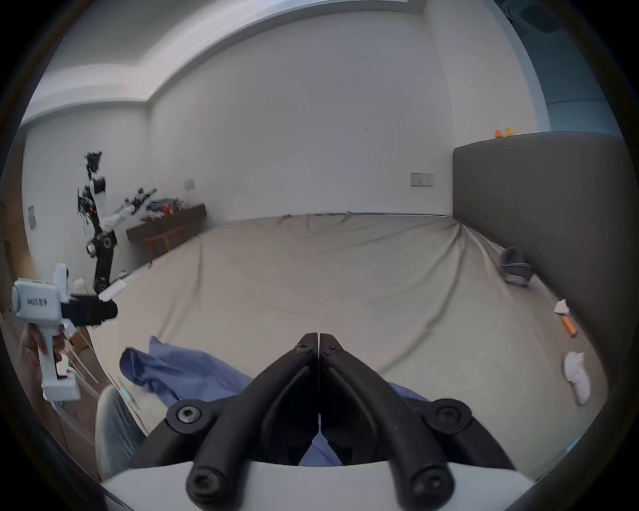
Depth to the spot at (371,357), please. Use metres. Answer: 0.301 m
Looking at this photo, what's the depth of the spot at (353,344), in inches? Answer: 13.3 in
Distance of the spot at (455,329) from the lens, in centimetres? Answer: 31.1 cm
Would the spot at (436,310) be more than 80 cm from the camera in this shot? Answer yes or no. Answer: No
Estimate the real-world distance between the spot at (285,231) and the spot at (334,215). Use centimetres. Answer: 43.8 cm
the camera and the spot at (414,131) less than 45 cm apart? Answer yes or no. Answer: No
